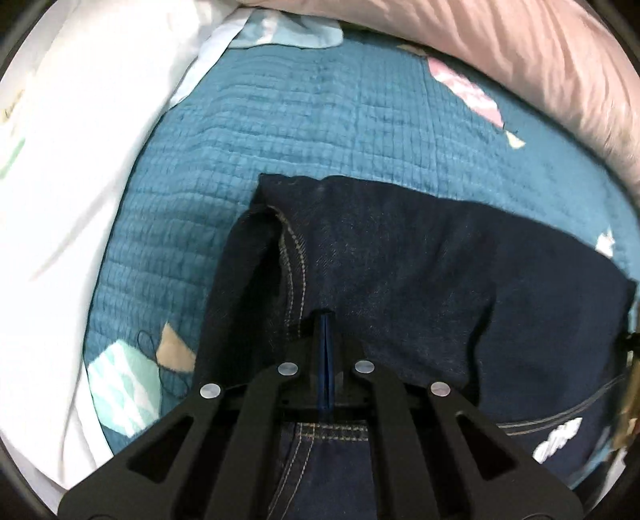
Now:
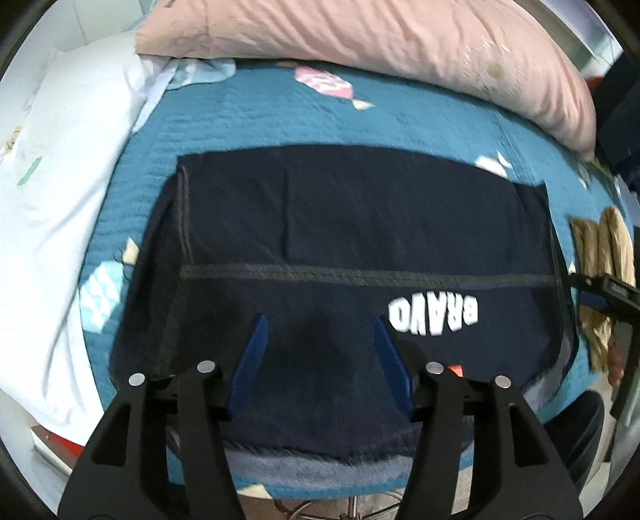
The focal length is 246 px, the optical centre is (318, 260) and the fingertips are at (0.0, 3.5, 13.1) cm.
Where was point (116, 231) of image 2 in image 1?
[137, 291]
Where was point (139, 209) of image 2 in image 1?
[180, 264]
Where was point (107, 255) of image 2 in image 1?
[125, 330]
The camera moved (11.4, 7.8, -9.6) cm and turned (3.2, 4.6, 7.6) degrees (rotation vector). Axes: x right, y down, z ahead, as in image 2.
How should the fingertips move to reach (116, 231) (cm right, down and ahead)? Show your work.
Same point in image 1: (137, 291)
Lens distortion: too large to triangulate
Depth by eye ~ 21.5 cm
Right of the camera ~ -23.8 cm
Down from the camera ~ -3.5 cm
Offset = (right, down, depth) - fingertips = (-23.8, -3.5, 21.5) - (0.0, 3.5, 13.1) = (-23.8, -7.0, 8.4) cm
Between the fingers? no
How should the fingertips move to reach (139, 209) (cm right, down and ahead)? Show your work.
Same point in image 1: (180, 264)
Lens distortion: too large to triangulate
Depth by eye ~ 22.1 cm
Right of the camera ~ -20.4 cm
Down from the camera ~ -5.9 cm
Offset = (right, down, depth) - fingertips = (-20.4, -5.9, 22.1) - (0.0, 3.5, 13.1) = (-20.4, -9.4, 9.0) cm
Between the fingers? no
